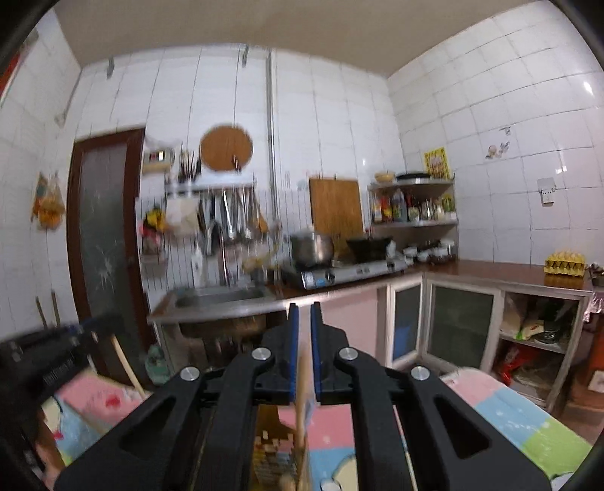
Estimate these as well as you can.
Estimate the distance from the camera to point (318,71). Report lengths in metres.
Answer: 1.70 metres
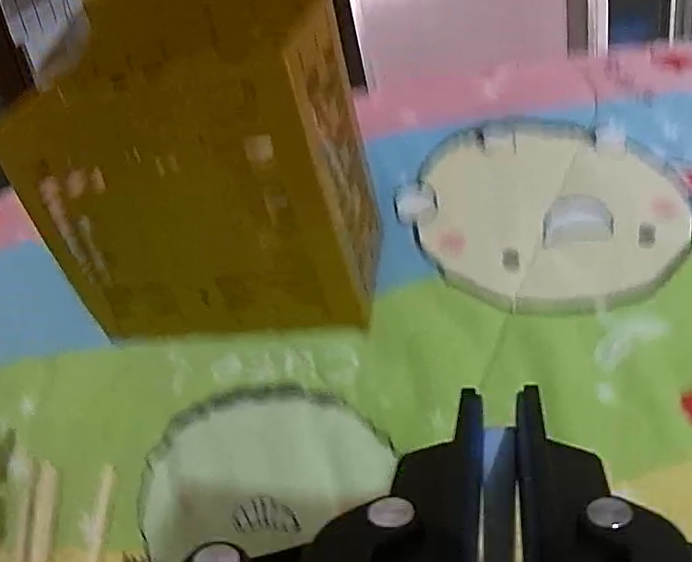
Estimate the distance from the camera to point (465,52). Report lengths in metres.
Answer: 1.21 metres
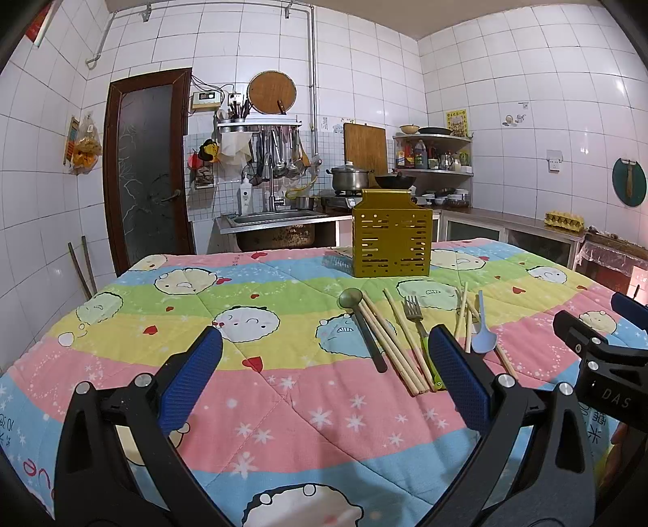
Estimate the distance from the camera to point (307,105). Report lengths in metres.
Answer: 1.68 metres
